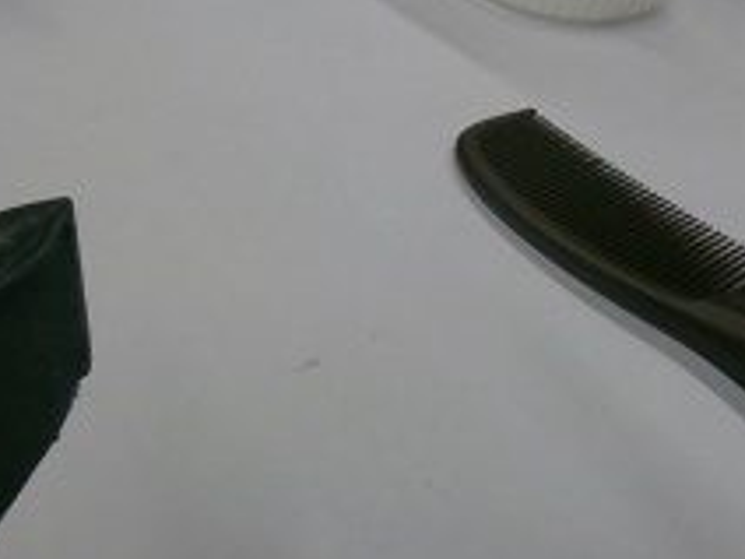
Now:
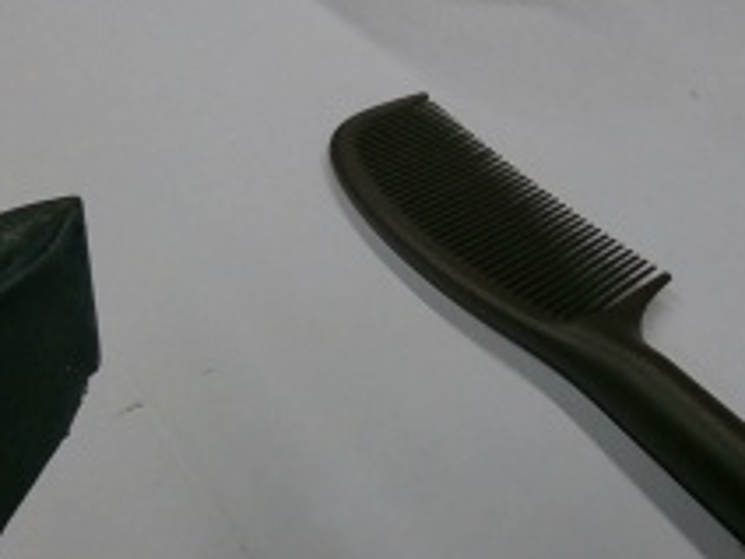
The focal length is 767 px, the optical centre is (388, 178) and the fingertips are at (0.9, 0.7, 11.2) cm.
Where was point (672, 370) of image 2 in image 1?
out of view
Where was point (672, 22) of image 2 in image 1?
out of view
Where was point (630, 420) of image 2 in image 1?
out of view
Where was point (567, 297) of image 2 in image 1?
[693, 280]
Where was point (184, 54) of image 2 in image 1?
[306, 69]
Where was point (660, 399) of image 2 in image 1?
out of view
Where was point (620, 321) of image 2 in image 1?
out of view
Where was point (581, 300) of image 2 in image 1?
[706, 284]
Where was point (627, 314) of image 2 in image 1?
out of view
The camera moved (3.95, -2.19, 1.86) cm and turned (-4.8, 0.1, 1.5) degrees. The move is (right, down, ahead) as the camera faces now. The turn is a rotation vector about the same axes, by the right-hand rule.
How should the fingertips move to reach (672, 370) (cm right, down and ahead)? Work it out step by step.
Same point in image 1: out of view, so can't triangulate
Depth: about 17.4 cm
Right of the camera = (x - centre x) * depth / focal length = (672 - 388) * 17.4 / 767 = 6.4 cm
Down from the camera = (y - centre y) * depth / focal length = (370 - 178) * 17.4 / 767 = 4.4 cm
Offset = (right, down, depth) - fingertips = (6.4, 4.4, 17.4) - (0.9, 0.7, 11.2) = (5.5, 3.7, 6.2) cm
If I closed now, would that point be between the fingertips? no
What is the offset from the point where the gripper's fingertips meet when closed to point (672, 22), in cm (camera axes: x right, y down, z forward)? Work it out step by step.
Same point in image 1: out of view, so can't triangulate
Depth: about 31.2 cm
Right of the camera = (x - centre x) * depth / focal length = (672 - 388) * 31.2 / 767 = 11.6 cm
Down from the camera = (y - centre y) * depth / focal length = (22 - 178) * 31.2 / 767 = -6.3 cm
Offset = (right, down, depth) - fingertips = (11.6, -6.3, 31.2) - (0.9, 0.7, 11.2) = (10.7, -7.0, 20.0) cm
If I closed now, would that point be between the fingertips? no
